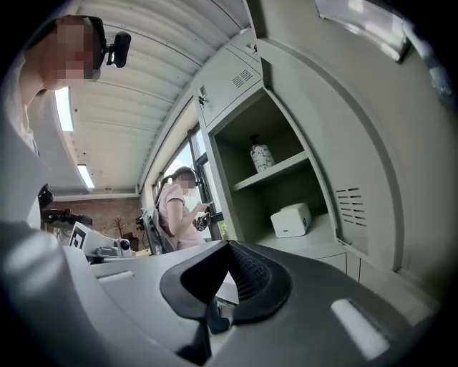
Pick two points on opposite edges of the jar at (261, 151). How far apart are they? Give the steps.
Physical size ≈ 6.9 cm
Edge pixels: (250, 156), (268, 148)
Size in pixels = sqrt((268 - 250)^2 + (156 - 148)^2) = 20 px
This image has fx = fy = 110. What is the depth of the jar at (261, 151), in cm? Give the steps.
Distance = focal length * physical size / size in pixels = 110 * 6.9 / 20 = 38.0 cm
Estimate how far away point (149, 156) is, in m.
2.232
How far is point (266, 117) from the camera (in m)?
0.365
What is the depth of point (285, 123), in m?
0.434
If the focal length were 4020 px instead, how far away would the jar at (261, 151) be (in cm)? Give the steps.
Distance = focal length * physical size / size in pixels = 4020 * 6.9 / 20 = 1386.9 cm
